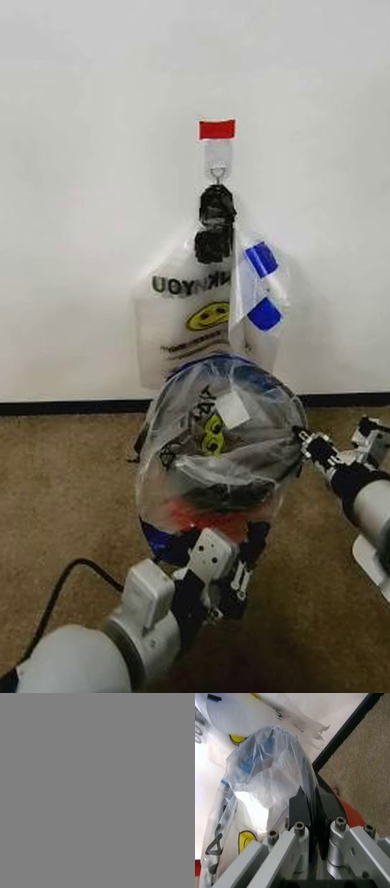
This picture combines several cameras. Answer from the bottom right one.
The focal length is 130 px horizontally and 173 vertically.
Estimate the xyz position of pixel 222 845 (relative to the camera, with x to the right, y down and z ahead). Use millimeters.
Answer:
(-95, 57, 180)

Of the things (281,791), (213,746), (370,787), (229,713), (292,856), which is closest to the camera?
(292,856)

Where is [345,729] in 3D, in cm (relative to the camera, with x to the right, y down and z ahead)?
(20.1, -17.1, 48.9)

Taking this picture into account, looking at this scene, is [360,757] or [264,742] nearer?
[264,742]

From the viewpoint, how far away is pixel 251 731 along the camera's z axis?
0.262m

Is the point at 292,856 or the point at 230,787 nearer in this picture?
the point at 292,856

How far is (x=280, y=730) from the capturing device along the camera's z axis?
6.25 inches

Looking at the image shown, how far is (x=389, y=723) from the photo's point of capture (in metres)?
0.412

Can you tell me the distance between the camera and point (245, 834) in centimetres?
19.1

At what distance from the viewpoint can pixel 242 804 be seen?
0.621ft

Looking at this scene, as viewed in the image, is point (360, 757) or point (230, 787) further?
point (360, 757)

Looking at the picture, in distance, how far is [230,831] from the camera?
0.190m

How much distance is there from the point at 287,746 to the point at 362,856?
0.116 m

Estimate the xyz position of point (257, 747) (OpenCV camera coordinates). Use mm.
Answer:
(-47, -43, 180)

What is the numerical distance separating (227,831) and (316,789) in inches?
5.42

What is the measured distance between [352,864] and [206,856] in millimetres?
186

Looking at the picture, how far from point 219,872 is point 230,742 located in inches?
9.86

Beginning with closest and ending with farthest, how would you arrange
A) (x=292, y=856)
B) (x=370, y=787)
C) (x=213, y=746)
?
(x=292, y=856), (x=213, y=746), (x=370, y=787)

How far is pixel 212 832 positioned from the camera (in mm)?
192

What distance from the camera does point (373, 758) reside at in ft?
1.427

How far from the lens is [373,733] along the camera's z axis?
1.454 feet

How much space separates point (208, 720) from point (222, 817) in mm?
121

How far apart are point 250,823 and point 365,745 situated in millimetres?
447
